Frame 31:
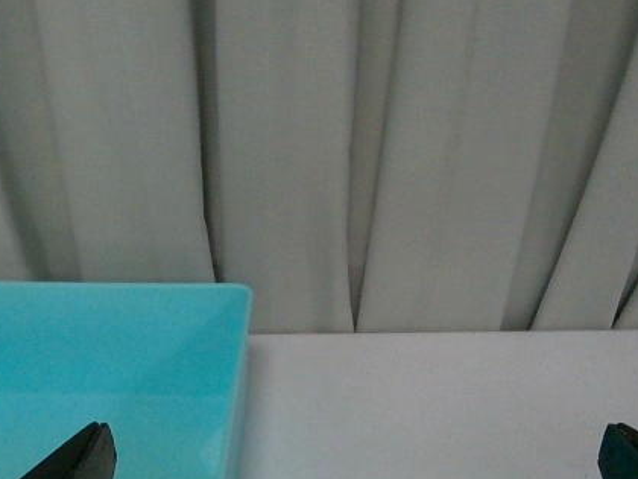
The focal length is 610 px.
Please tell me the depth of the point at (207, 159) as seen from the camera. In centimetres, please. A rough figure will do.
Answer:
48 cm.
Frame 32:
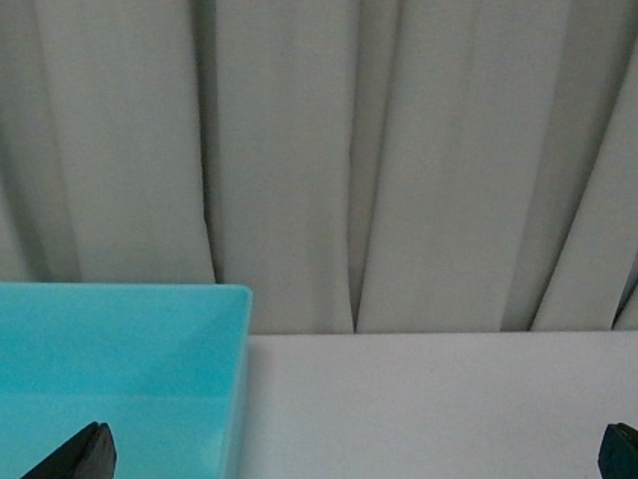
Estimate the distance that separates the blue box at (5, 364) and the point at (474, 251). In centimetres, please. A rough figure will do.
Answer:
39 cm.
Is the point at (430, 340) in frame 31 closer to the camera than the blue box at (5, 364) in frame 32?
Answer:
No.
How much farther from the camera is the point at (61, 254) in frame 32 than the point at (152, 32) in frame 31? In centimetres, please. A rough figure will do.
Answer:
10 cm.
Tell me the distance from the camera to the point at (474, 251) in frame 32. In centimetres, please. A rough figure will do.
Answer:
52 cm.
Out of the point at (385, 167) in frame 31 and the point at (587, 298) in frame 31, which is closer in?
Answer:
The point at (385, 167) in frame 31.
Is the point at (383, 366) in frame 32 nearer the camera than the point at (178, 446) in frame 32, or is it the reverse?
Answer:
The point at (178, 446) in frame 32.
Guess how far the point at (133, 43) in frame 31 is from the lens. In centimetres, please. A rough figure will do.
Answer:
42 cm.
